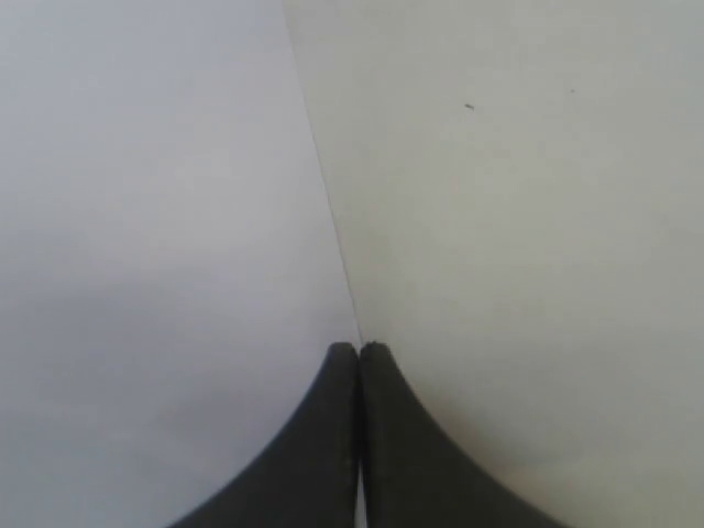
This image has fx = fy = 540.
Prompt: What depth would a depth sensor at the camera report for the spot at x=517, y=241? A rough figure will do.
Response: 5 in

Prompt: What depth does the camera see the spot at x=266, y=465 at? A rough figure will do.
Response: 3 in

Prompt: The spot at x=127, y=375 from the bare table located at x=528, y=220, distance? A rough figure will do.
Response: 4 in

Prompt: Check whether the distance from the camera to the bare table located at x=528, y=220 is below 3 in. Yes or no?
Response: No

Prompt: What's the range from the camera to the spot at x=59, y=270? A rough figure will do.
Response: 5 in

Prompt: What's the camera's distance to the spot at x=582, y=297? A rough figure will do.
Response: 5 in

